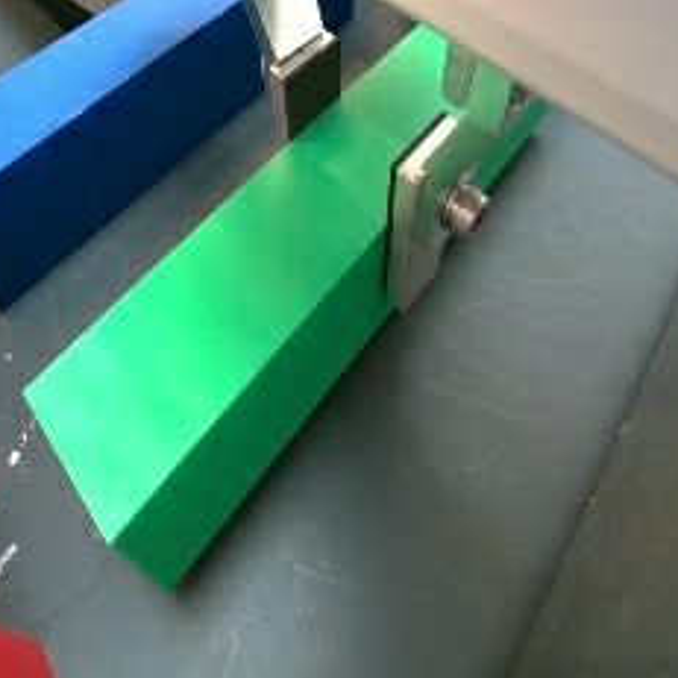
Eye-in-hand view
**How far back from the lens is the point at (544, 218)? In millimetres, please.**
185

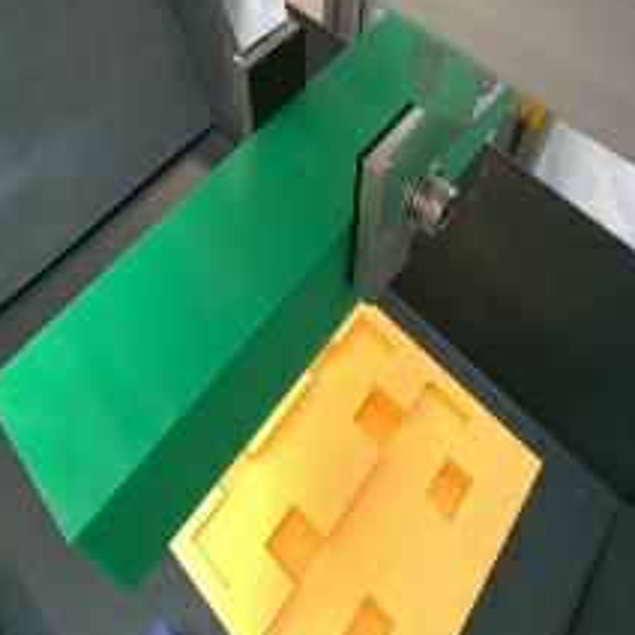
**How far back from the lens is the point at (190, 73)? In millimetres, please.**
566

